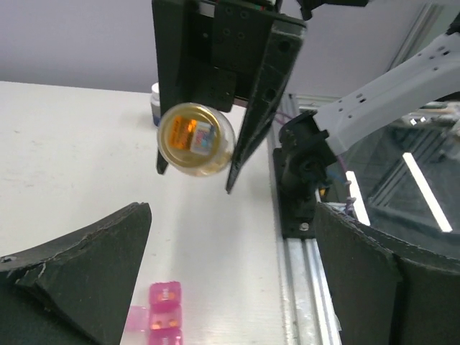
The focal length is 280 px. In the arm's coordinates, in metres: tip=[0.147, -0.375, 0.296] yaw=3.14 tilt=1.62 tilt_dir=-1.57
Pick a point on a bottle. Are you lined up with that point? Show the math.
Bottle: at (197, 139)
Spot straight below the gripper: (216, 336)
Gap right in the picture: about -0.021 m
Gap up in the picture: about 0.040 m
Picture right, in the arm's axes = (cos(yaw), sin(yaw)) = (cos(3.14), sin(3.14)) = (-1.000, 0.002)
Picture up, in the arm's axes = (-sin(yaw), cos(yaw)) = (-0.002, -1.000)
Move = gap right * picture right + gap up * picture up = -0.021 * (-1.000, 0.002) + 0.040 * (-0.002, -1.000) = (0.021, -0.040) m
Target = tip + move = (0.147, -0.375) + (0.021, -0.040) = (0.168, -0.415) m
Length of the move = sqrt(0.021^2 + (-0.040)^2) = 0.045 m
Lined up (within 0.02 m)? 0.045 >= 0.02, so no
